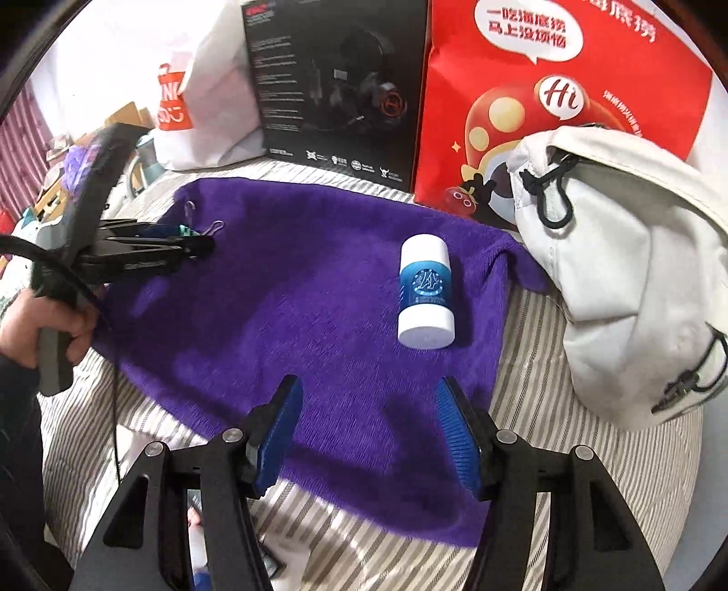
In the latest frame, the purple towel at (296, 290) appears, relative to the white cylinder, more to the left.
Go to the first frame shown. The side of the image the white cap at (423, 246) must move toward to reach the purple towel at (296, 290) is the left.
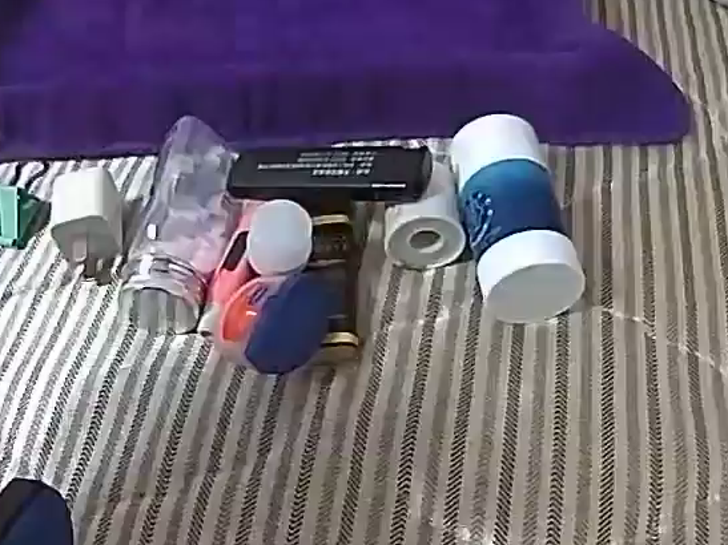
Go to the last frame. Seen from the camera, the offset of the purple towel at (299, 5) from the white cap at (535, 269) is 0.103 m to the left, 0.136 m up and 0.146 m forward.
